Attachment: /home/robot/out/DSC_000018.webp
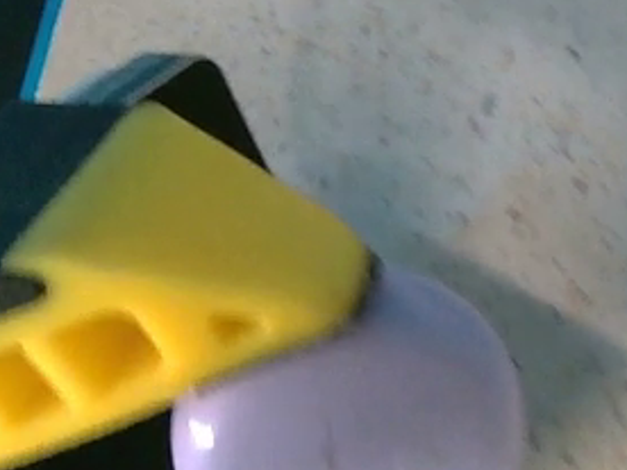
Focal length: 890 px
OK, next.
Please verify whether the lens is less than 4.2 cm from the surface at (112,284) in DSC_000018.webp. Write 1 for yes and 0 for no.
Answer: 0
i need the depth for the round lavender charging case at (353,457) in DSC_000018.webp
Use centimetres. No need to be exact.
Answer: 11
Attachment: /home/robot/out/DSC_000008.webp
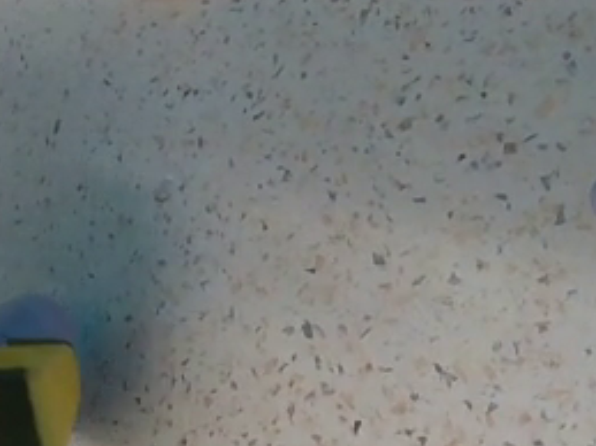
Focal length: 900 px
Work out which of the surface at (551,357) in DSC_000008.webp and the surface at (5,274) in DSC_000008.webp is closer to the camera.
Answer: surface at (551,357) in DSC_000008.webp
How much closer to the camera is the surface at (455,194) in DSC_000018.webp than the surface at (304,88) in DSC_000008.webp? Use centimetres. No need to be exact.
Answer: 5
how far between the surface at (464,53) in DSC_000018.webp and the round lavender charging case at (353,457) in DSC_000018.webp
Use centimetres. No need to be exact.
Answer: 13
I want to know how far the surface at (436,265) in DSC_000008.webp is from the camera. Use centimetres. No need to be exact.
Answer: 22
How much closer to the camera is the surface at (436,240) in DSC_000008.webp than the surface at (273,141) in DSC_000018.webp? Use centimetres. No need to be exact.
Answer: 7
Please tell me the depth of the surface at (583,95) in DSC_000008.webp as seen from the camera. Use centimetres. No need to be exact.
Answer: 22
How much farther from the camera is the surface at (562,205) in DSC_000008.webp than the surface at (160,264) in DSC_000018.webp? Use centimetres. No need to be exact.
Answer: 11
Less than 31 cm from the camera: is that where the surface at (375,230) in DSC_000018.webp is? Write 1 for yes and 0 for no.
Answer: 1
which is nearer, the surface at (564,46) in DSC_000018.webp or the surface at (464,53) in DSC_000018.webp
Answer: surface at (564,46) in DSC_000018.webp
